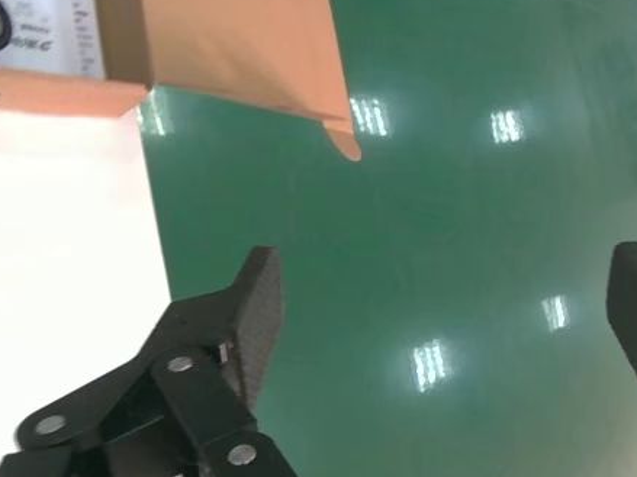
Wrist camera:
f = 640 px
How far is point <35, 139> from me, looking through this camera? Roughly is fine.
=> Depth: 40 cm.
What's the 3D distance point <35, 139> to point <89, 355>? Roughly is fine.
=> 13 cm or so.
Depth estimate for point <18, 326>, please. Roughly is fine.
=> Roughly 38 cm from the viewpoint.
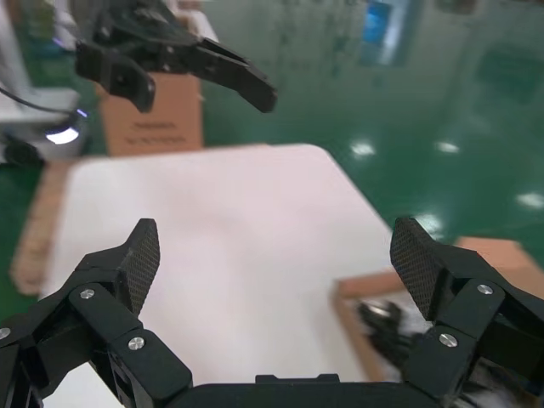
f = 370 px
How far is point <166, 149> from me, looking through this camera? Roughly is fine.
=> Depth: 110 cm.
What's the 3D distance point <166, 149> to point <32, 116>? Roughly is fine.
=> 47 cm or so.
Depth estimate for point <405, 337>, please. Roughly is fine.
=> Roughly 50 cm from the viewpoint.
